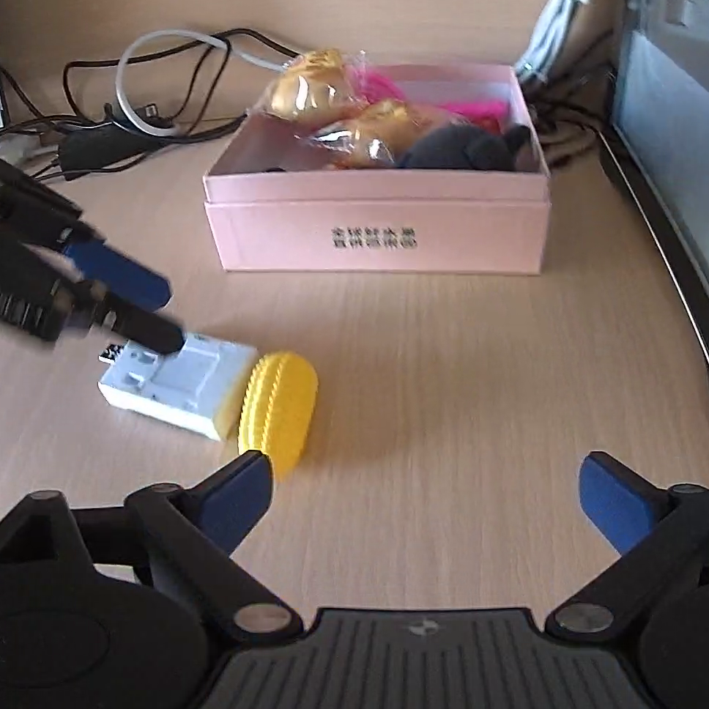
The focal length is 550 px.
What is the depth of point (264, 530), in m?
0.215
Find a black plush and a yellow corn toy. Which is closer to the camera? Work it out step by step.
Black plush: pixel (468, 146), depth ~ 30.3 cm
Yellow corn toy: pixel (279, 410), depth ~ 22.4 cm
Depths: 22.4 < 30.3
Answer: yellow corn toy
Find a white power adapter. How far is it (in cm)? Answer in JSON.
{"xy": [175, 384], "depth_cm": 24.8}
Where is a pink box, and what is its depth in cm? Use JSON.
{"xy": [376, 234], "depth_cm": 31.1}
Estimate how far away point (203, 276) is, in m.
0.336
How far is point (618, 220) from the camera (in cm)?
37.8
